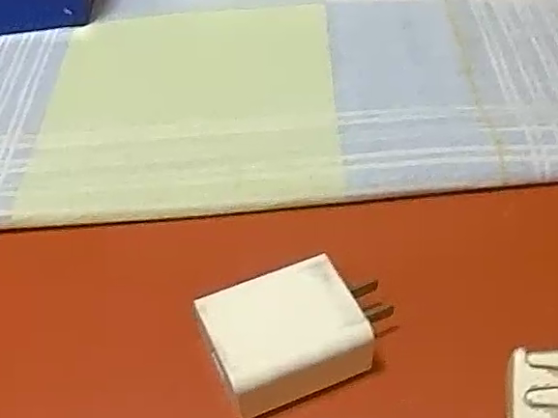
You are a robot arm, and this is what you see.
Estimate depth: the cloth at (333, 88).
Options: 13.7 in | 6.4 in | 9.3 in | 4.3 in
13.7 in
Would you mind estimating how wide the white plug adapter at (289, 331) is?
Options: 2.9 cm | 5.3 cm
5.3 cm
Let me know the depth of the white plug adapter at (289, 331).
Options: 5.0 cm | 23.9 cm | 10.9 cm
23.9 cm
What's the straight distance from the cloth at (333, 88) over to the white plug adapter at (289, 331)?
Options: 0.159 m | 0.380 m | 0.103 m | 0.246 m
0.159 m
